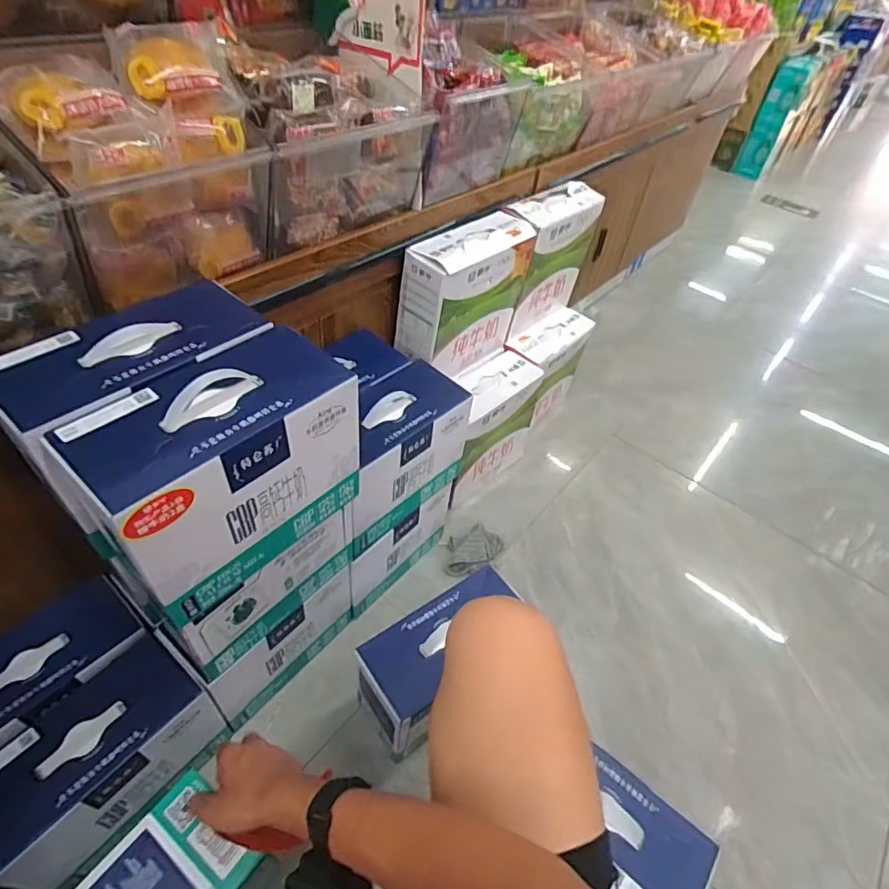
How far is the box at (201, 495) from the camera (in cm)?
59.9
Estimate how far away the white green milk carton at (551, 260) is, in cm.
119.3
